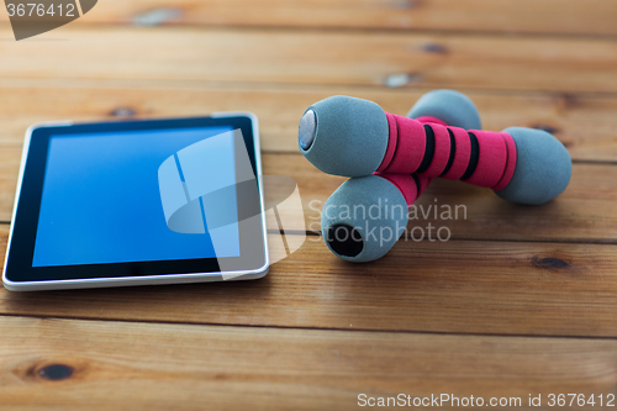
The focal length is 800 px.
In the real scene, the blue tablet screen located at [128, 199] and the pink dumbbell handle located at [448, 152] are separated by 0.233 metres, point to point.
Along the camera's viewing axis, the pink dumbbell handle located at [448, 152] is 0.559 metres out.
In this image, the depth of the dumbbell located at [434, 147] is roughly 0.554 metres.
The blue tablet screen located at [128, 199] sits 0.588 metres from the camera.
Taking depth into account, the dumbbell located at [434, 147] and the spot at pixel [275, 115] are 0.190 metres apart.
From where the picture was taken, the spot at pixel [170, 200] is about 0.586 metres away.
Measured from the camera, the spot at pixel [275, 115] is 0.699 metres away.
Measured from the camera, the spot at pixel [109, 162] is 0.612 metres away.
